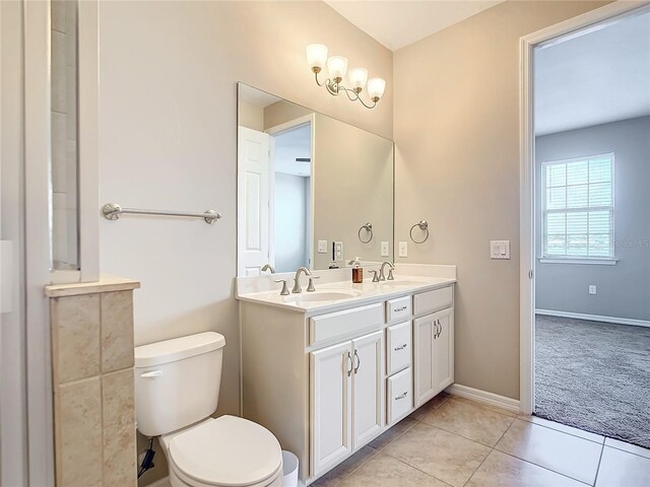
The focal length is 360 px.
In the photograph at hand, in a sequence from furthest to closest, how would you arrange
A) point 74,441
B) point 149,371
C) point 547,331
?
point 547,331
point 149,371
point 74,441

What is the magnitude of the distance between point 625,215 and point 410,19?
3.88 metres

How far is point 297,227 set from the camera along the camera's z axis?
2164 millimetres

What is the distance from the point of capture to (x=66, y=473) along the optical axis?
671 mm

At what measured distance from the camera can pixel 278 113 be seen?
2027 mm

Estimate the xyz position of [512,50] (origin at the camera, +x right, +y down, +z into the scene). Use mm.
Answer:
(1200, -1239, 2311)

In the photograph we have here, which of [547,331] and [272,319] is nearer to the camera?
[272,319]

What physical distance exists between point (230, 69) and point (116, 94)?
23.1 inches

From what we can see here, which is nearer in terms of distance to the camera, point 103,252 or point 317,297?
point 103,252

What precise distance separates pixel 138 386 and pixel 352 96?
217 centimetres

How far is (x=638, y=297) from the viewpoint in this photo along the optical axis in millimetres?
4426

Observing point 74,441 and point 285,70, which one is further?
point 285,70

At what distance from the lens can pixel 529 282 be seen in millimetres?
2244

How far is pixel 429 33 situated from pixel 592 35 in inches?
49.6

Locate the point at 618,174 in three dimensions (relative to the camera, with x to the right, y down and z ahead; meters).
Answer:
(3.66, -0.87, 4.51)

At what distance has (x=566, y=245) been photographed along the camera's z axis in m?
4.98

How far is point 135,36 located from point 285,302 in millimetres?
1272

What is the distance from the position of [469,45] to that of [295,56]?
1.26m

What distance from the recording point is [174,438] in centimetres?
131

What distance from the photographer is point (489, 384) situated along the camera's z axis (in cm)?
241

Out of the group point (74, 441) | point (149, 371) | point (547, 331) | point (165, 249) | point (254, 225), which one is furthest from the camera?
point (547, 331)

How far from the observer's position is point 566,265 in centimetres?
495

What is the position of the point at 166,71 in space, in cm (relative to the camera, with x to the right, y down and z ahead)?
(-69, -75, 156)
